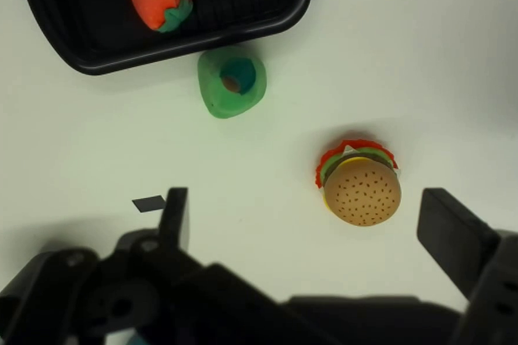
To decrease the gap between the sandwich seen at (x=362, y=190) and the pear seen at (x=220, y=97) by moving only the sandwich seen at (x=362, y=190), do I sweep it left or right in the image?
Left.
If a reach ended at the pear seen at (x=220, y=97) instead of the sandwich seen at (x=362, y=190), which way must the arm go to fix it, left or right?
Right.
